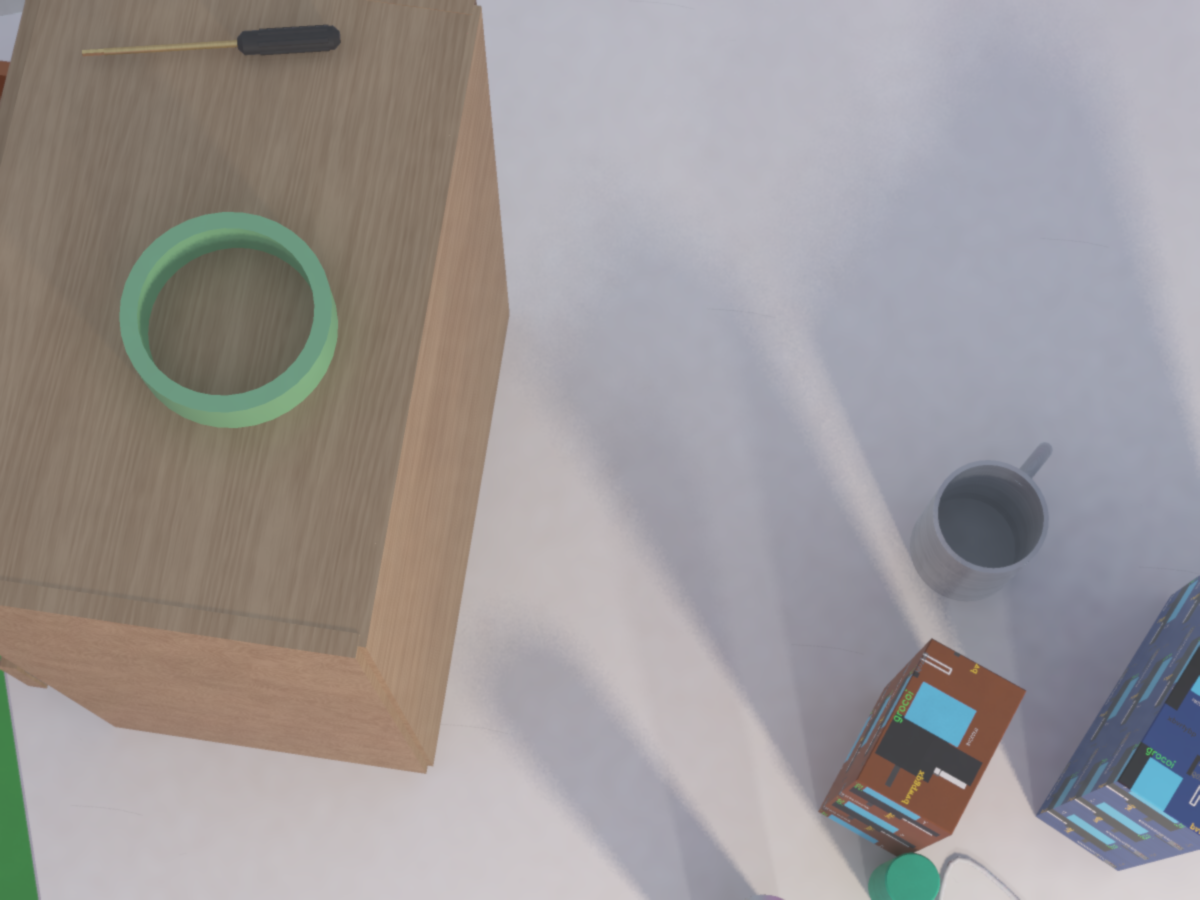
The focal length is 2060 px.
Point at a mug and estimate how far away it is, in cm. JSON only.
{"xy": [981, 527], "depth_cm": 133.3}
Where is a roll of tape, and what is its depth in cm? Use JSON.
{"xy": [192, 247], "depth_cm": 90.6}
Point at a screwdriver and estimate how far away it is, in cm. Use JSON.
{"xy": [251, 42], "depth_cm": 93.5}
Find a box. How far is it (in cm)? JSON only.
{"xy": [922, 751], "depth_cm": 111.8}
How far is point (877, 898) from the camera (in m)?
1.248
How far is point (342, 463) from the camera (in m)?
0.894
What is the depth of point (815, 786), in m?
1.292
